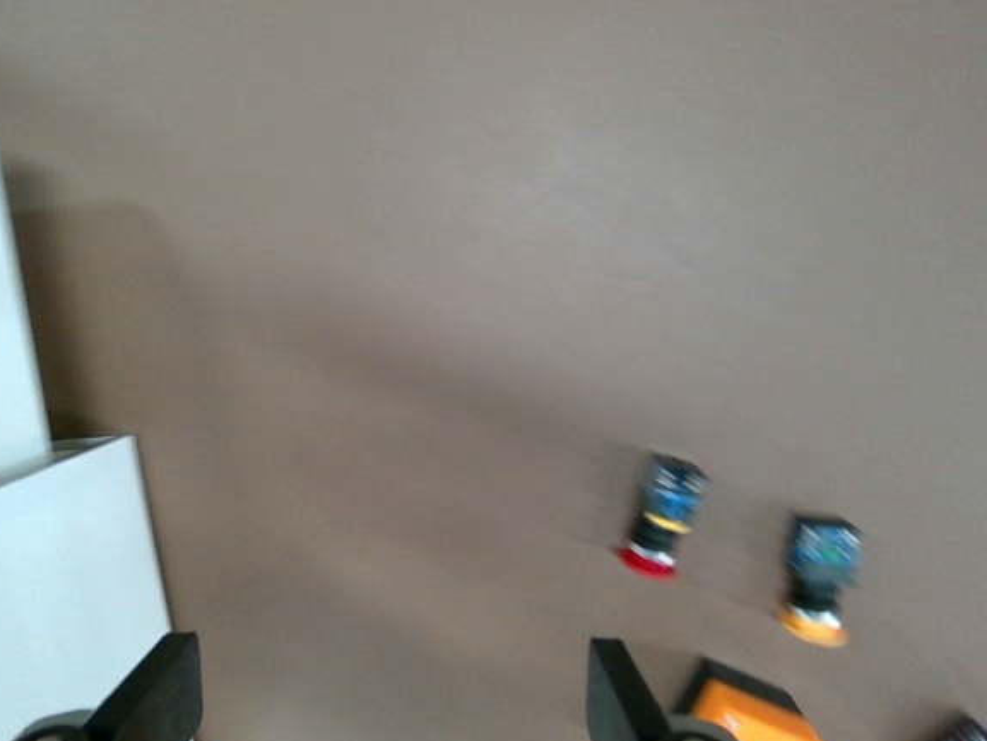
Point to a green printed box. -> I can't find the green printed box in this picture.
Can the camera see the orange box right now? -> yes
